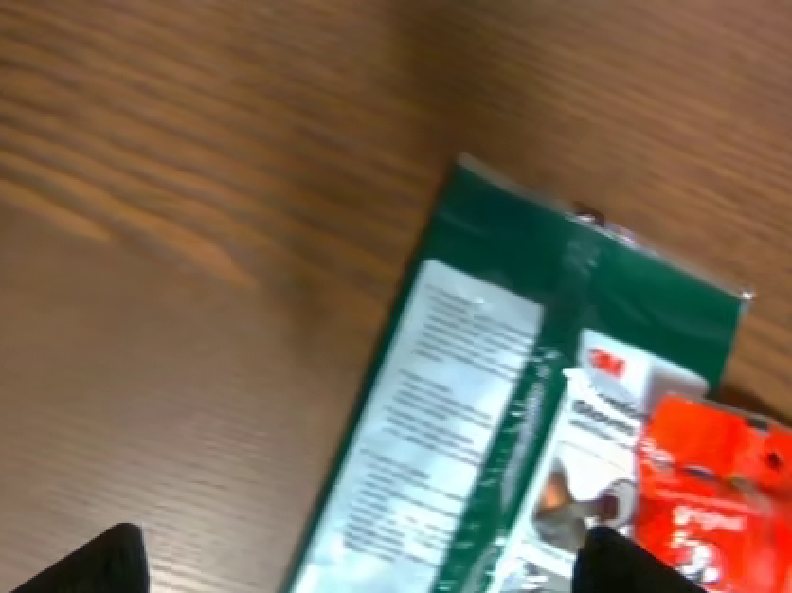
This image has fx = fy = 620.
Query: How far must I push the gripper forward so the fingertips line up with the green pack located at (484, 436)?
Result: approx. 5.0 in
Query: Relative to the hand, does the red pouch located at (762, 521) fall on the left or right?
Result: right
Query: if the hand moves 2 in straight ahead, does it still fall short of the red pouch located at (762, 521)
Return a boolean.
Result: true
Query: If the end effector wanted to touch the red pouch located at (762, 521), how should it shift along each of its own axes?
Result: right 6.1 in / down 3.5 in / forward 4.1 in
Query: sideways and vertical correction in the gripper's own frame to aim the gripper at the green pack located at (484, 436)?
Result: right 2.0 in / down 2.6 in
